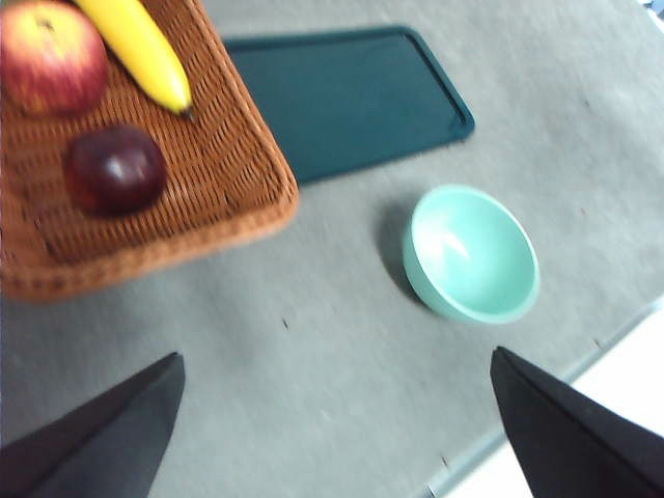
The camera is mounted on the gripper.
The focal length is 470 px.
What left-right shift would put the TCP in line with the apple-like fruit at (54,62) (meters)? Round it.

Left by 0.18 m.

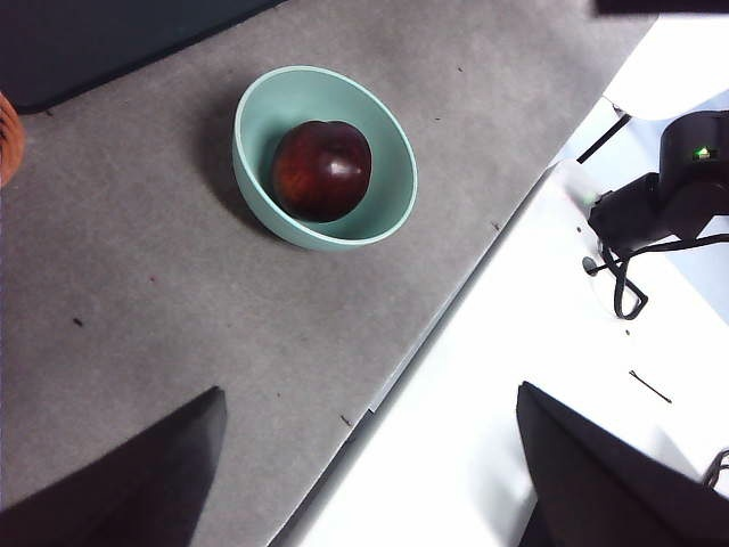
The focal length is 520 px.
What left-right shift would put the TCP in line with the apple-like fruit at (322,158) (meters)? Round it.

Left by 0.03 m.

